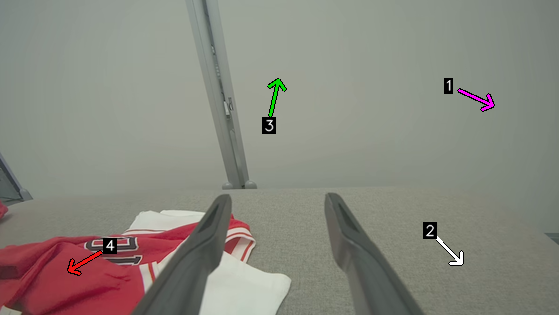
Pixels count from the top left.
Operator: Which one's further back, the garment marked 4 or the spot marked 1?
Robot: spot marked 1
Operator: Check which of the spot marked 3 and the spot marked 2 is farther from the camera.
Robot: spot marked 3
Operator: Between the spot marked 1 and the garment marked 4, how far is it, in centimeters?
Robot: 80.2
